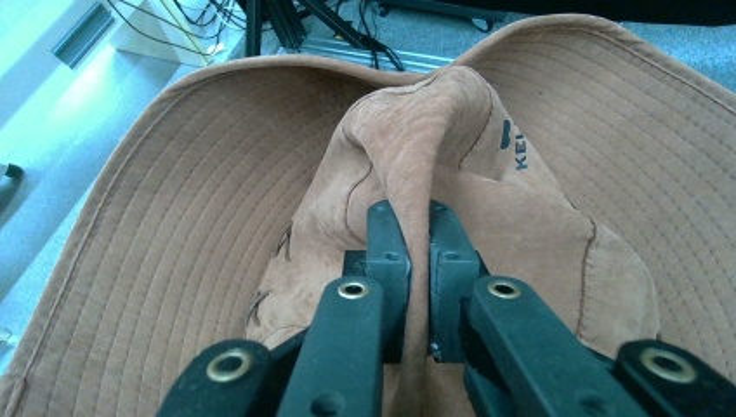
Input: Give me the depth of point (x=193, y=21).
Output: 1.38 metres
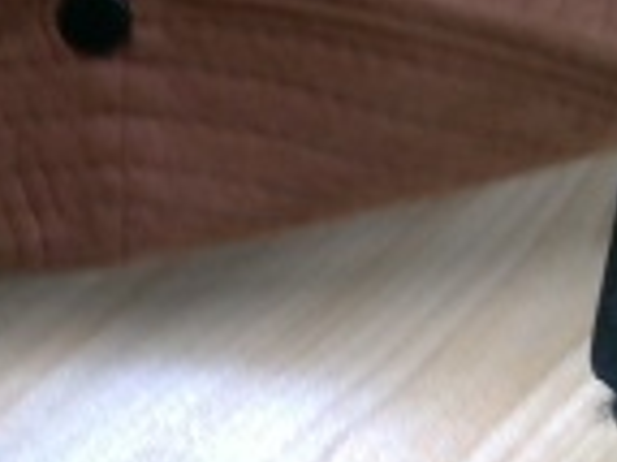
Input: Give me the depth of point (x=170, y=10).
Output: 0.15 metres
